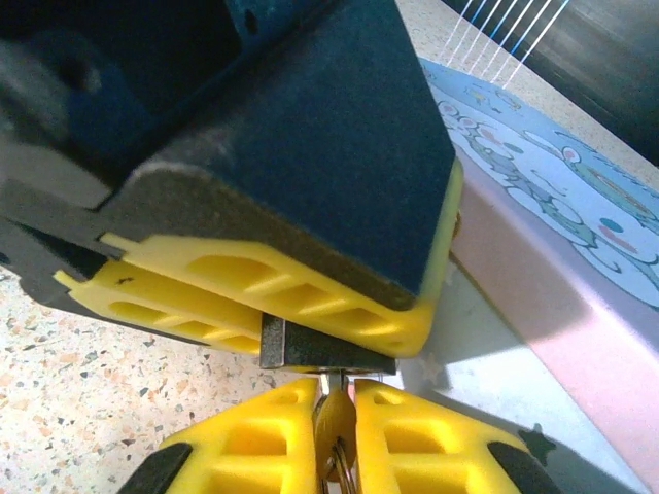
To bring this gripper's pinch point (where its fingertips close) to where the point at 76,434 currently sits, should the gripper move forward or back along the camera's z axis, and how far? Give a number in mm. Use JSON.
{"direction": "forward", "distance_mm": 24}

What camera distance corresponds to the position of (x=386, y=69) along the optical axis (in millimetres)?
61

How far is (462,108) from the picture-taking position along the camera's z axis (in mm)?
130

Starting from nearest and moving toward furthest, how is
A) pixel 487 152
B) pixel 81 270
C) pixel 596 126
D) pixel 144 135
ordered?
pixel 144 135 → pixel 81 270 → pixel 487 152 → pixel 596 126

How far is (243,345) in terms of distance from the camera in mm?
87

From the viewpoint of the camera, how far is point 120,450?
0.390 ft

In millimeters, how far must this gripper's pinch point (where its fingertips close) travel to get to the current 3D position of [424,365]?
22

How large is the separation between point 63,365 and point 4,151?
120mm

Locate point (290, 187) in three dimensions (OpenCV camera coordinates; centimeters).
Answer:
(-0.4, -0.6, 3.9)

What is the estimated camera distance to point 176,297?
0.07 meters

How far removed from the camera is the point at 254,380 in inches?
5.71

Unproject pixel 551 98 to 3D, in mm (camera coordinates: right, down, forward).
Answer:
(244, -170, 442)

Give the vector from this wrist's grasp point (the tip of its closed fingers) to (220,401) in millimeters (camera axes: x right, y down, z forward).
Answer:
(-39, 17, 44)

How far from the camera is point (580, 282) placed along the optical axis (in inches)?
2.62

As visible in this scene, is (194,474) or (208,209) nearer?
(208,209)

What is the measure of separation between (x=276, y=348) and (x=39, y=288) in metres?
0.04

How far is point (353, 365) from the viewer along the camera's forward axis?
77 millimetres

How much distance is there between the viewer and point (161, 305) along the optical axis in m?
0.06

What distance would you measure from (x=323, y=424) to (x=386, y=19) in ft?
0.24

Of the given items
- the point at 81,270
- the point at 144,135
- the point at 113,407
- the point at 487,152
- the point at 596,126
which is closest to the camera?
the point at 144,135

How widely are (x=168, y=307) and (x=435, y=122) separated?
5.5cm

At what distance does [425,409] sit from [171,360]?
0.321 feet

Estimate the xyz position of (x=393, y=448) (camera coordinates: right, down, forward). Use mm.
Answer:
(11, 35, 71)

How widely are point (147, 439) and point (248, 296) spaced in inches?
3.71

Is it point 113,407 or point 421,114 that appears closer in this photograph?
point 421,114

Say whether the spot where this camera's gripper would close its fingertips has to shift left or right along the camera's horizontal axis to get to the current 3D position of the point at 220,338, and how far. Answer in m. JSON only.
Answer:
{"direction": "left", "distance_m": 0.024}

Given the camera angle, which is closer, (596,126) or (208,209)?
(208,209)
